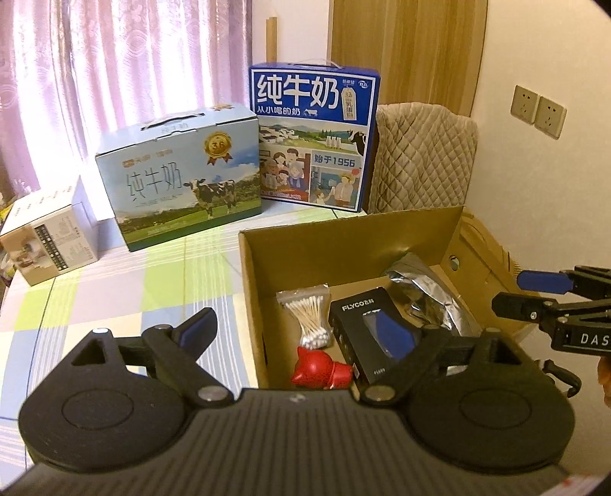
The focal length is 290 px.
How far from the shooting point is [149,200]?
0.432m

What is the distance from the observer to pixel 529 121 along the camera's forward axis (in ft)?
1.715

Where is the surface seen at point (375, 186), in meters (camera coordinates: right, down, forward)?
(0.189, -0.139, 0.670)

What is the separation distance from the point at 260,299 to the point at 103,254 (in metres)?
0.337

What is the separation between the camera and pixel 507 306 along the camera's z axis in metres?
0.168

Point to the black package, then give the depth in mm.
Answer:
(363, 332), 323 mm

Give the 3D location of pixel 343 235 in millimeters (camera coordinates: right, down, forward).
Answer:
(57, -11, 363)

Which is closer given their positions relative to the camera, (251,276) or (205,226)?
(251,276)

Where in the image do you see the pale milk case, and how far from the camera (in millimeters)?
[180, 177], 437 millimeters

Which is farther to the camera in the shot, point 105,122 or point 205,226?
point 105,122

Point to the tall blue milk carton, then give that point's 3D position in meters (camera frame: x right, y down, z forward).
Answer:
(315, 139), at (0.031, -0.190, 0.497)

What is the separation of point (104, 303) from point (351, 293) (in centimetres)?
40.3

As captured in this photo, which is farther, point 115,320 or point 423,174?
point 423,174

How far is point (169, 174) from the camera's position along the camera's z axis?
0.422 meters

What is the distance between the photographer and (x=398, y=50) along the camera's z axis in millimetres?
522

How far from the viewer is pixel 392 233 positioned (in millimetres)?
385

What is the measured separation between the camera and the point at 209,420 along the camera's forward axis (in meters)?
0.050

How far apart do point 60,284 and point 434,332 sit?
1.930 ft

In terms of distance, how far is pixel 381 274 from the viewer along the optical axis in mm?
444

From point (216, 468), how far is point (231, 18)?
1392 millimetres

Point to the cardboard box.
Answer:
(252, 290)
